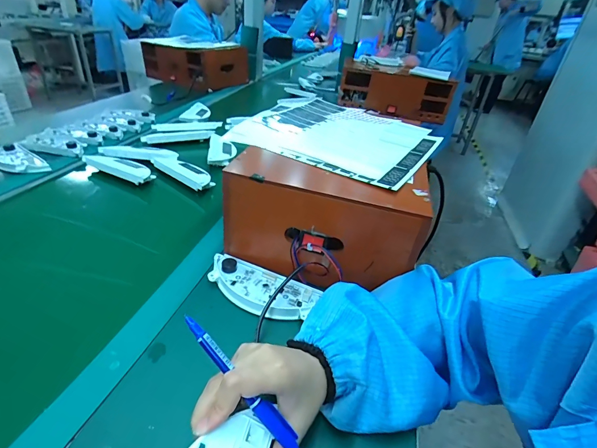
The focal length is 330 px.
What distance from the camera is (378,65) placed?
1.322 metres

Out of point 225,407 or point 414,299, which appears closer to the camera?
point 225,407

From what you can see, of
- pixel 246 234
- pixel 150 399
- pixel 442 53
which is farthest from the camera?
pixel 442 53

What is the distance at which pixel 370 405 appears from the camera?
313mm

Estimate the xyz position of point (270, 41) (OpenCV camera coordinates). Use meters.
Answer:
(-0.204, -1.299, 2.371)

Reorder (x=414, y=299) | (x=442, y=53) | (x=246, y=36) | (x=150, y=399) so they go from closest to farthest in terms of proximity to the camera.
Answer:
(x=150, y=399) → (x=414, y=299) → (x=246, y=36) → (x=442, y=53)

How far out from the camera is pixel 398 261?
46.2cm

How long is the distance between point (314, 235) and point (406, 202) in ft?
0.397

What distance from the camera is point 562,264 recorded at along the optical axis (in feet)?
6.389

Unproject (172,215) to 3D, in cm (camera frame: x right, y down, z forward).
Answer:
(-24.7, -1.6, 64.8)

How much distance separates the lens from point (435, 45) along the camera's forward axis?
2.349 meters

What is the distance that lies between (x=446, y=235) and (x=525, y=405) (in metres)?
1.938

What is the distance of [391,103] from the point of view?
126.7 cm

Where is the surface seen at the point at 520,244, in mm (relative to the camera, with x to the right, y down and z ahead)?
(1359, 123, 2075)

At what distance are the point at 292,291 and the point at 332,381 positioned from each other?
15.8 centimetres

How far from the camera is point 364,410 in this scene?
31.3cm

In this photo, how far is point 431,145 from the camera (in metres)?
0.576

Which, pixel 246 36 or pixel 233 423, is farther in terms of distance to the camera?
pixel 246 36

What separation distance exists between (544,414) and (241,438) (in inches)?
9.55

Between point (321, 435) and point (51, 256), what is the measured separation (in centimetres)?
46.1

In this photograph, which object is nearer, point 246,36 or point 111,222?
point 111,222

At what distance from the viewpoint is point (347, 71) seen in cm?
119.2

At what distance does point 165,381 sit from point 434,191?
0.596 m
